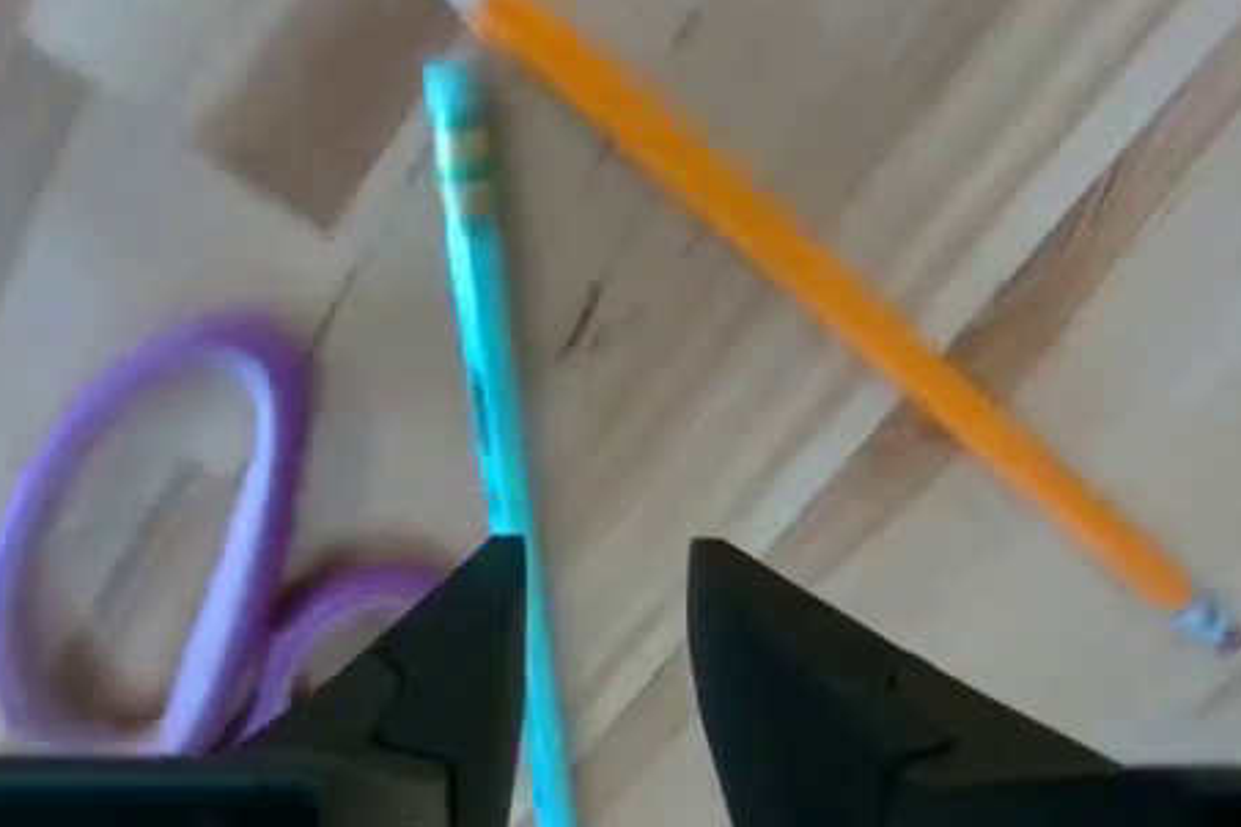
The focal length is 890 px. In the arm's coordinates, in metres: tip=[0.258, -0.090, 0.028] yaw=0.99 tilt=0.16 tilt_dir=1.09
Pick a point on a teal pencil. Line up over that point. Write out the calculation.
Teal pencil: at (487, 438)
Going straight down, the gripper lands at: (571, 486)
Offset right in the picture ≈ -0.013 m
Offset up in the picture ≈ 0.009 m
Picture right, in the arm's axes = (cos(yaw), sin(yaw)) = (cos(0.99), sin(0.99)) = (0.549, 0.836)
Picture up, in the arm's axes = (-sin(yaw), cos(yaw)) = (-0.836, 0.549)
Move = offset right × picture right + offset up × picture up = -0.013 × (0.549, 0.836) + 0.009 × (-0.836, 0.549) = (-0.015, -0.006) m
Goal = tip + move = (0.258, -0.090) + (-0.015, -0.006) = (0.243, -0.096) m
Length of the move = √((-0.015)² + (-0.006)²) = 0.016 m
Lined up to begin with (within 0.02 m)? 0.016 < 0.02, so yes
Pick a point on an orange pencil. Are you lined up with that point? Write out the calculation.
Orange pencil: at (822, 278)
Going straight down, the gripper lands at: (571, 486)
Offset right in the picture ≈ 0.037 m
Offset up in the picture ≈ 0.031 m
Picture right, in the arm's axes = (cos(yaw), sin(yaw)) = (cos(0.99), sin(0.99)) = (0.549, 0.836)
Picture up, in the arm's axes = (-sin(yaw), cos(yaw)) = (-0.836, 0.549)
Move = offset right × picture right + offset up × picture up = 0.037 × (0.549, 0.836) + 0.031 × (-0.836, 0.549) = (-0.006, 0.048) m
Goal = tip + move = (0.258, -0.090) + (-0.006, 0.048) = (0.252, -0.042) m
Length of the move = √((-0.006)² + 0.048²) = 0.048 m
Lined up (within 0.02 m)? 0.048 ≥ 0.02, so no
